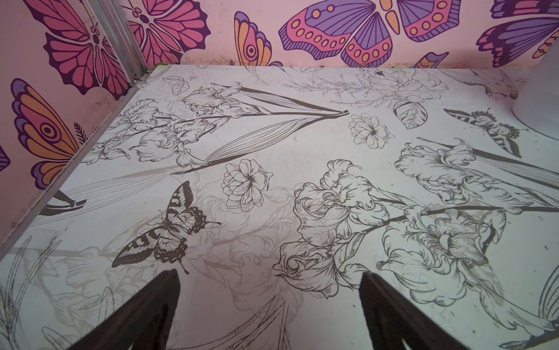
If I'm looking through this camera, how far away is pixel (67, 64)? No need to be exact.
approx. 12 inches
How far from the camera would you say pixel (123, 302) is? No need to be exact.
approx. 6 inches
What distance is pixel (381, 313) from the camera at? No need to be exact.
approx. 3 inches
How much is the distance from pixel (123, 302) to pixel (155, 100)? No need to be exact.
approx. 11 inches
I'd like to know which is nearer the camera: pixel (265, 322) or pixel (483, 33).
pixel (265, 322)
